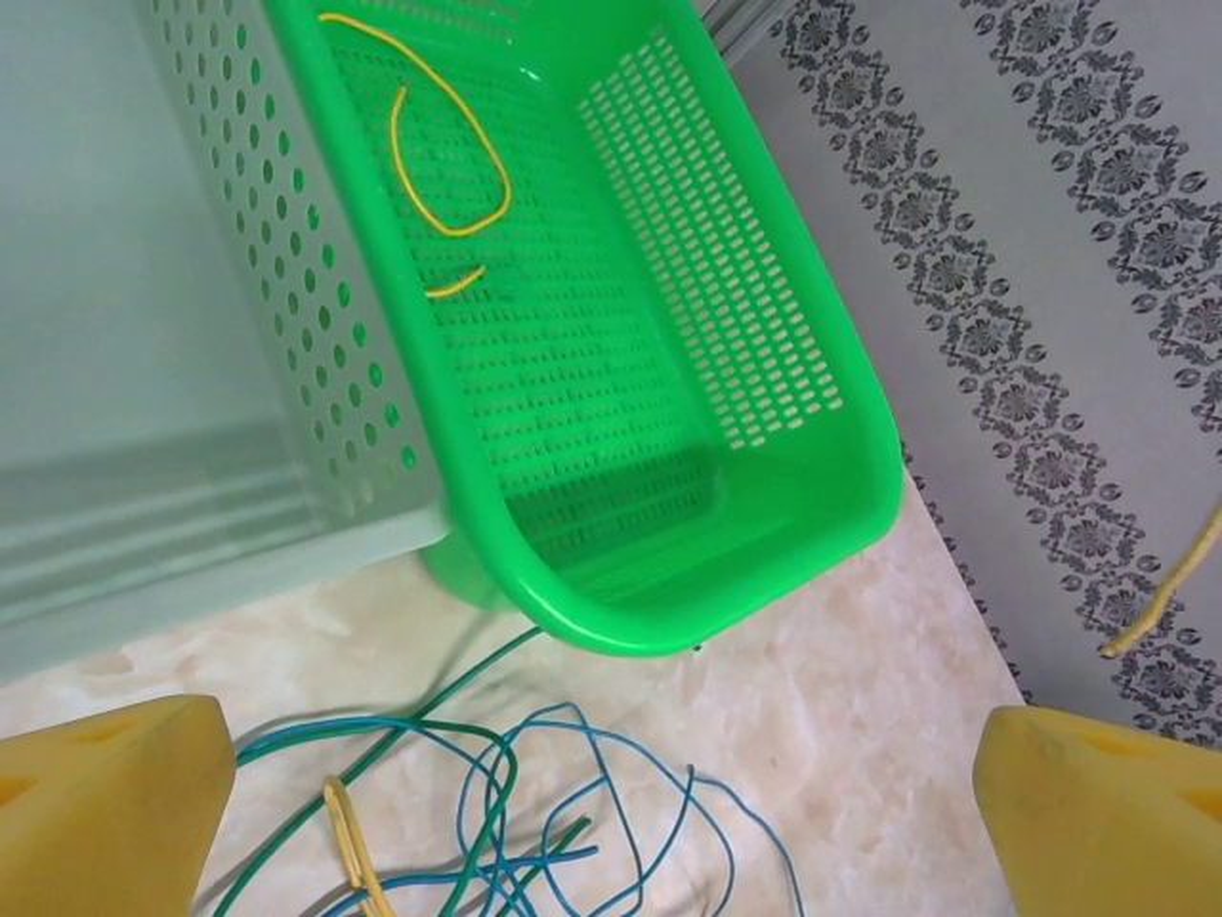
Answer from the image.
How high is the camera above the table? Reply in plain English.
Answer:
The camera is at 10.7 inches.
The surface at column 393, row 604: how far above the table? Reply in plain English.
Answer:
Its height is 0.0 inches.
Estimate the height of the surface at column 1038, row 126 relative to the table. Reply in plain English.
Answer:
It's 6.6 inches up.
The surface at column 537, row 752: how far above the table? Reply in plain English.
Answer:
Its height is 0.0 inches.
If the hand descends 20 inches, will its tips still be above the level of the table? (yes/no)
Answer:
no
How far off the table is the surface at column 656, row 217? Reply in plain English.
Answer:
It's 1.2 inches up.
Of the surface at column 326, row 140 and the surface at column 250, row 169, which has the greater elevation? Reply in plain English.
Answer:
It's the surface at column 326, row 140.
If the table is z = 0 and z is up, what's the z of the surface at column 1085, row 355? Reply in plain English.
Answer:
It's 4.9 inches up.
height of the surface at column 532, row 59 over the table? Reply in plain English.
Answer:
Its height is 0.6 inches.
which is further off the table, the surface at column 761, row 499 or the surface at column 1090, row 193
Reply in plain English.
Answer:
It's the surface at column 1090, row 193.
